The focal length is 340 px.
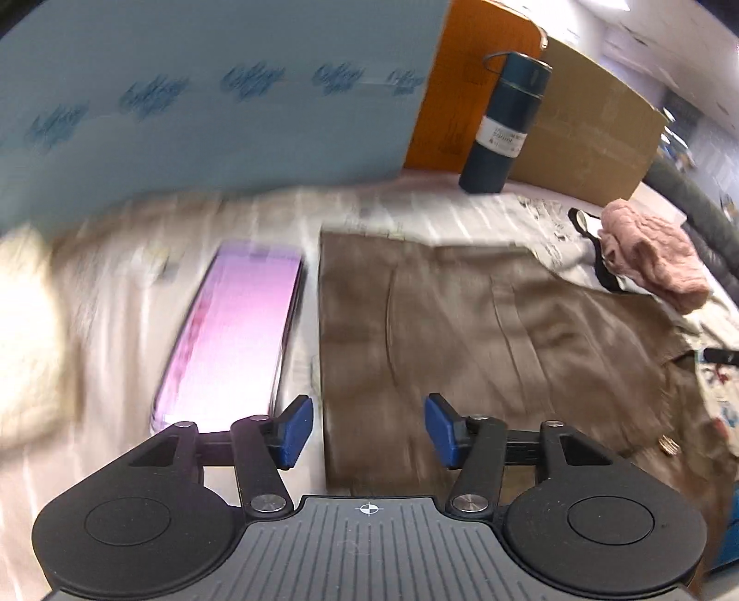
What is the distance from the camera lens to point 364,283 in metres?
0.256

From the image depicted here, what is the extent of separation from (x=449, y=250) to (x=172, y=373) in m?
0.242

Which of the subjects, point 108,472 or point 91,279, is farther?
point 91,279

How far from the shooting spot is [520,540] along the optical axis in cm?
4.7

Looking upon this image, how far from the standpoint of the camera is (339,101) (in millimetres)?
295

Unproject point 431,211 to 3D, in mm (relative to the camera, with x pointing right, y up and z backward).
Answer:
(71, 125, -386)

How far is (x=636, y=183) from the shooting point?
0.569 metres

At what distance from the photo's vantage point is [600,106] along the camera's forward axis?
431mm

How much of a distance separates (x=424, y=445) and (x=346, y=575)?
0.501 ft

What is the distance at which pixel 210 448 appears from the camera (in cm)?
8.6

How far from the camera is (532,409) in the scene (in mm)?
217

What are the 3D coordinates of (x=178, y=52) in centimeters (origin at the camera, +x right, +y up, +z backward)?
(-14.9, 20.4, -17.4)

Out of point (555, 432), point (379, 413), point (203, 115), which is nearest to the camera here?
point (555, 432)

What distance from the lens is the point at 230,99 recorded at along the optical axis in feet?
0.765

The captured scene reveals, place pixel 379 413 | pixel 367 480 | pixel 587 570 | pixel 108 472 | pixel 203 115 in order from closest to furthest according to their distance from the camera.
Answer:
1. pixel 587 570
2. pixel 108 472
3. pixel 367 480
4. pixel 379 413
5. pixel 203 115

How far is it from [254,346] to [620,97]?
0.721 m

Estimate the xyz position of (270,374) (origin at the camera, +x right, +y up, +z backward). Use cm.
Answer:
(-6.0, -3.4, -19.9)

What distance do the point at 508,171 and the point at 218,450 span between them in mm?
480

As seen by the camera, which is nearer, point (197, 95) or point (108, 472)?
point (108, 472)

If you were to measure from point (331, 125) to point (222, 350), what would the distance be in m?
0.250

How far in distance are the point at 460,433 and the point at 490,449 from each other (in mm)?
18

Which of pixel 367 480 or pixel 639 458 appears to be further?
pixel 639 458

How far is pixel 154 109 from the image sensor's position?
19.8cm
